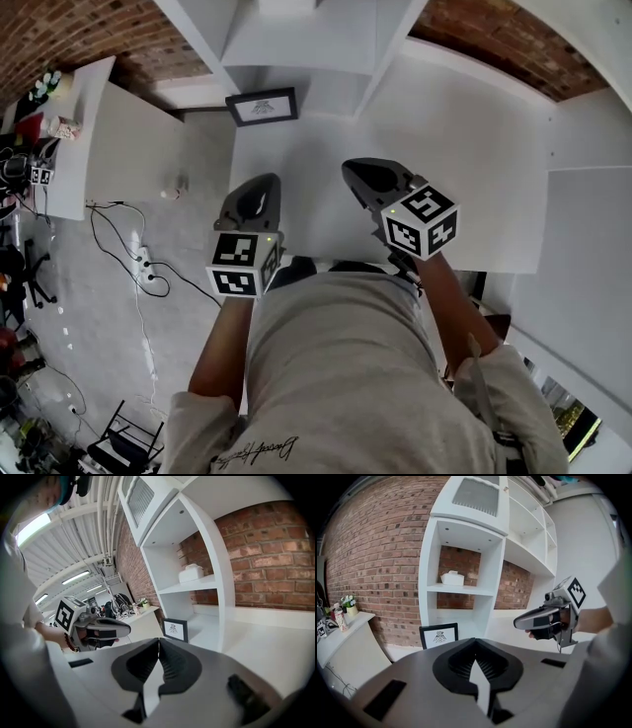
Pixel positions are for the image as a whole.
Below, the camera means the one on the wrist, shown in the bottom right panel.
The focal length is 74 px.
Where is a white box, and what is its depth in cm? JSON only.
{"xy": [452, 578], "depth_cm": 34.8}
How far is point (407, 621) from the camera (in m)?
0.49
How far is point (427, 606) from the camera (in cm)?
23.7
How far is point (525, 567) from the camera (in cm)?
58.7
